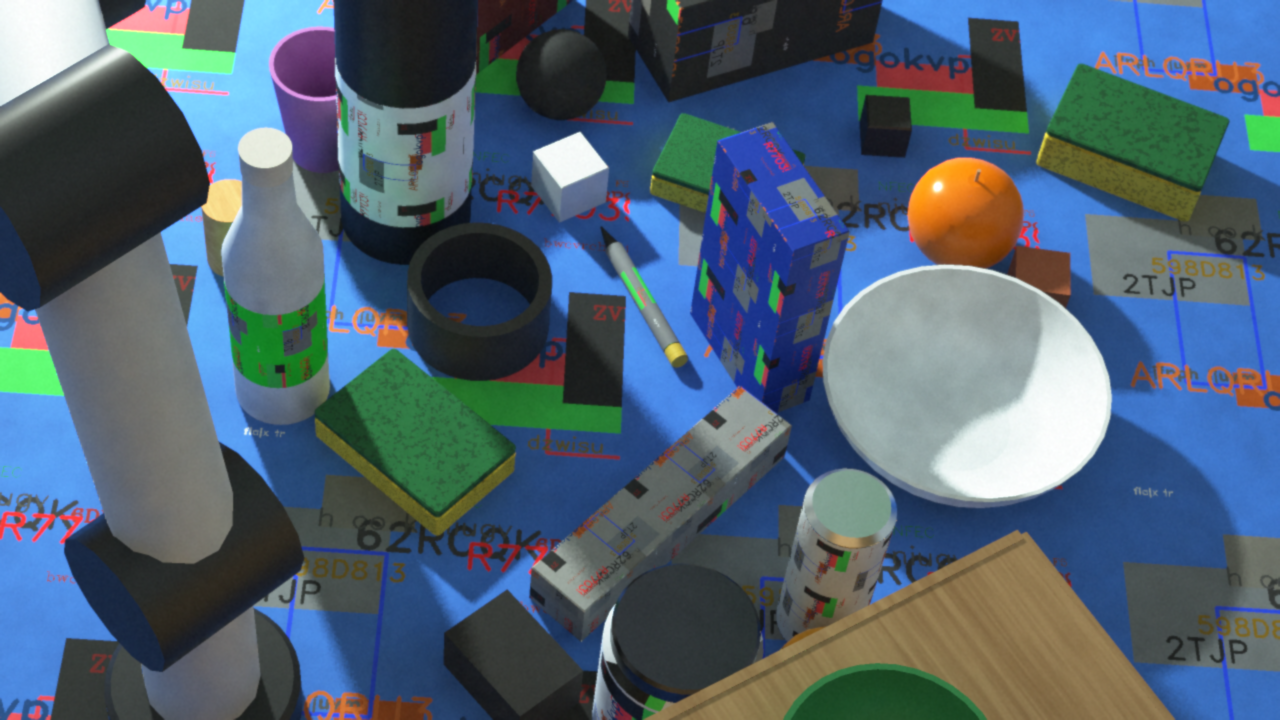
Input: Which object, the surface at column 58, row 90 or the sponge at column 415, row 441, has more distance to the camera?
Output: The sponge at column 415, row 441.
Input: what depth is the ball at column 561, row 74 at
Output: 1.62 meters.
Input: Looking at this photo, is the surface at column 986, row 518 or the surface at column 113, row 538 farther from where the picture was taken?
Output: The surface at column 986, row 518.
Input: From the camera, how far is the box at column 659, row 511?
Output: 1.44 meters.
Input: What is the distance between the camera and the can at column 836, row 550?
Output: 1.33 meters.
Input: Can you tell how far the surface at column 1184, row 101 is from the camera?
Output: 1.67 meters.
